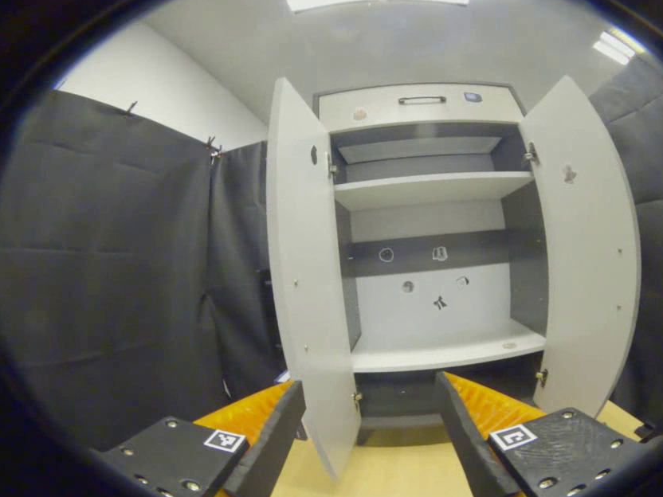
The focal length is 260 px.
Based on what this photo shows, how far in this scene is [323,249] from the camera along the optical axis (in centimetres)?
21.0

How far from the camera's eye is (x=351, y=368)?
24.3 cm

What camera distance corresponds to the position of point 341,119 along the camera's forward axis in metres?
0.243

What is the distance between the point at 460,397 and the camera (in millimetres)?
87

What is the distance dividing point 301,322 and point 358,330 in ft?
0.673

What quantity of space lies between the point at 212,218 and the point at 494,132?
1.712 ft

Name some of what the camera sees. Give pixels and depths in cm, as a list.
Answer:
- shoe cabinet (432, 189): 26.0 cm
- top drawer (420, 100): 21.6 cm

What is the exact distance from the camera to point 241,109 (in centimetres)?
91.4

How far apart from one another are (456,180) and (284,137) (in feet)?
0.562

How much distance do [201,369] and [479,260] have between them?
53.3 cm

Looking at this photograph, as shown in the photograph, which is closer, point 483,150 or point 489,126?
point 489,126

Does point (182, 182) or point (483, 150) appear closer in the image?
point (483, 150)

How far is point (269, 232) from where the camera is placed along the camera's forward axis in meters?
0.139

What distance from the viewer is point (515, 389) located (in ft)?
0.679

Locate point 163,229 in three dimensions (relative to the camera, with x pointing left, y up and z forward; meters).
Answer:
(0.316, 0.042, 0.401)

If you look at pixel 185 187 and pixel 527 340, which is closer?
pixel 527 340

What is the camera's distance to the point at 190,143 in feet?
1.549

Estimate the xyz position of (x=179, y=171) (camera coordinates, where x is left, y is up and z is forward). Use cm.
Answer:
(32.3, 18.1, 44.3)
